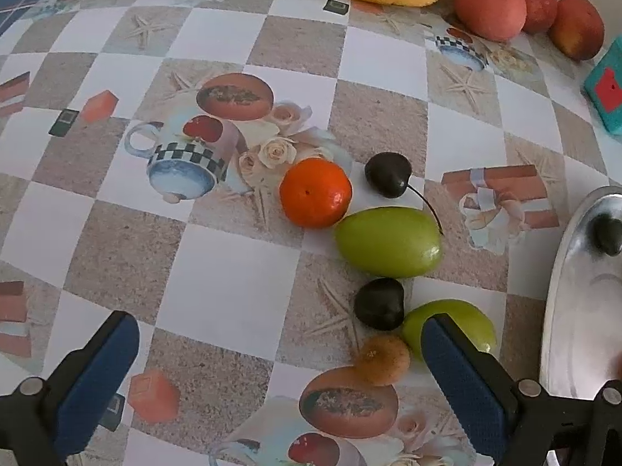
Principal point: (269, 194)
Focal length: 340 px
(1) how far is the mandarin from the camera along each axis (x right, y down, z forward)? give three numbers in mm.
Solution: (19, -11, 167)
